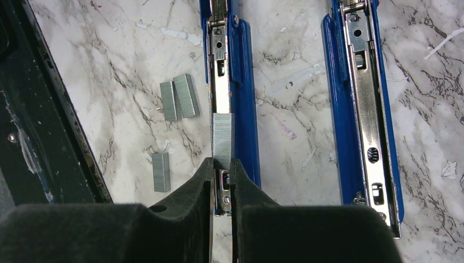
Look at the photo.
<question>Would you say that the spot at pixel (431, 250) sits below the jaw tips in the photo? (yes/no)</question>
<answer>Yes.</answer>
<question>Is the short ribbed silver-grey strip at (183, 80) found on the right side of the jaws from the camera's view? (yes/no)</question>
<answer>No.</answer>
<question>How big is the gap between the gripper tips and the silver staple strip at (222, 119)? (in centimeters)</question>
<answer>2.7cm.</answer>
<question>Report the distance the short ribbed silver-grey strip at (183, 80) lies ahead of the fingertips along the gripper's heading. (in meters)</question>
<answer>0.077m.</answer>
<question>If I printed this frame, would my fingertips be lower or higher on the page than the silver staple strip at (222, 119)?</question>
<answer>Lower.</answer>
